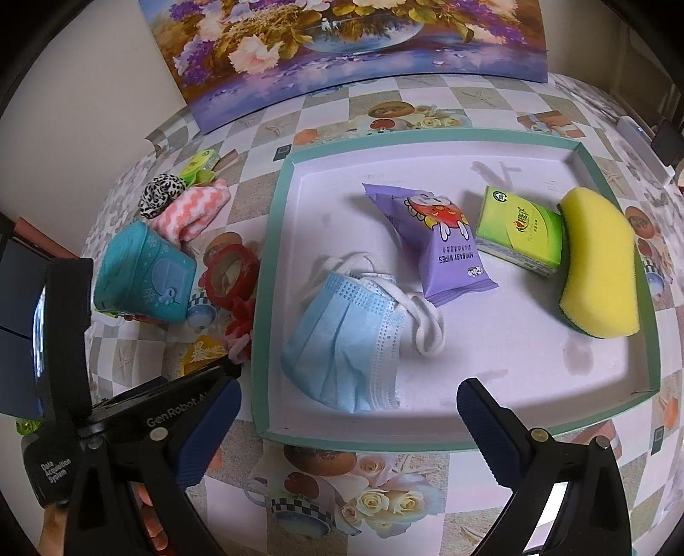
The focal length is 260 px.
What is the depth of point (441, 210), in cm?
14.6
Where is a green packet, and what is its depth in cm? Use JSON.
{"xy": [521, 232], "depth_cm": 13.8}
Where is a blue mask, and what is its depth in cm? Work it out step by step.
Location: (340, 356)
Edges: (317, 401), (401, 290)
Size in the image = √((401 - 317)² + (401 - 290)²) = 139 px
True size ≈ 8.4 cm
Depth = focal length · true size / size in the image = 260 · 8.4 / 139 = 15.7 cm
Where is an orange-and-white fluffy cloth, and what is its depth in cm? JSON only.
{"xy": [191, 213], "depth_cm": 21.2}
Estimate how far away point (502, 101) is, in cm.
20.7
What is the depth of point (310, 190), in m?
0.225
